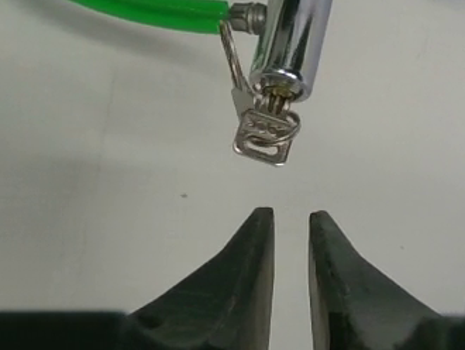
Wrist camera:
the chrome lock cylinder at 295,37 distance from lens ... 17.9 cm
